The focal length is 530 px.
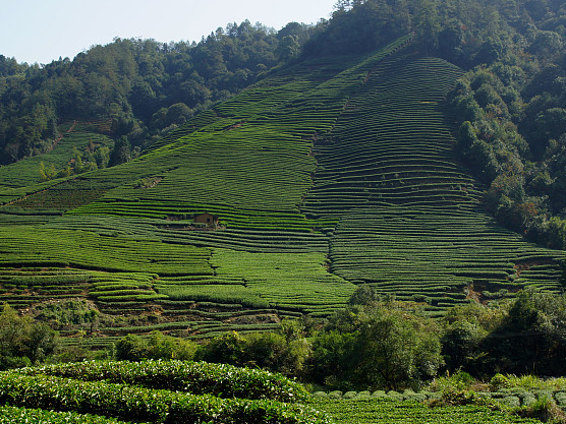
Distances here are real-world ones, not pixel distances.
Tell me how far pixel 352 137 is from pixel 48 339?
56739mm

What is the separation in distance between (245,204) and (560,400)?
4828cm

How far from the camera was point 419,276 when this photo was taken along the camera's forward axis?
4872 cm

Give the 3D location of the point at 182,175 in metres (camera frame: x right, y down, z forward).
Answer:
(-13.38, -4.92, 71.56)

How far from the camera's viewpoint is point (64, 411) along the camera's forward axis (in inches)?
549

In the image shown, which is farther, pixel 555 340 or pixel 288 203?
pixel 288 203

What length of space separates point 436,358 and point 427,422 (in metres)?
11.2

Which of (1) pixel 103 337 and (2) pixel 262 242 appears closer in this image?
(1) pixel 103 337

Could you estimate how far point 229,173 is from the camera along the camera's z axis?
71.4 meters

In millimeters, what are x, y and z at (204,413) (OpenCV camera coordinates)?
(-1897, 4850, 13078)

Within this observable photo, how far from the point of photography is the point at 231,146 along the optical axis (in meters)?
79.2

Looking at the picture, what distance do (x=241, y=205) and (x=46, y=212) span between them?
23.0 metres

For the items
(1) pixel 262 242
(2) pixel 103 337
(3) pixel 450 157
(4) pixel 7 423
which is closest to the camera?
(4) pixel 7 423

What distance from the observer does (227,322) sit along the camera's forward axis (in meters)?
40.0

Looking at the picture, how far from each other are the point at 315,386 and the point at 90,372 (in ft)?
44.0

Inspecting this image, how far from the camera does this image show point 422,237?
187 ft

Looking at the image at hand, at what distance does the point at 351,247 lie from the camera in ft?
180

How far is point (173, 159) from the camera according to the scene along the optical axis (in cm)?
7739

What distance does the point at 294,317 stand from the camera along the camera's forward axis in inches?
1583

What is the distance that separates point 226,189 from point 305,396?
2074 inches

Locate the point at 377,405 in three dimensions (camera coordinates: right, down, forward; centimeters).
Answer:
(335, 687, 1919)

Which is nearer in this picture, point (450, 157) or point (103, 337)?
point (103, 337)

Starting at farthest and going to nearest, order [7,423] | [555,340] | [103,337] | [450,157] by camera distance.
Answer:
[450,157] → [103,337] → [555,340] → [7,423]
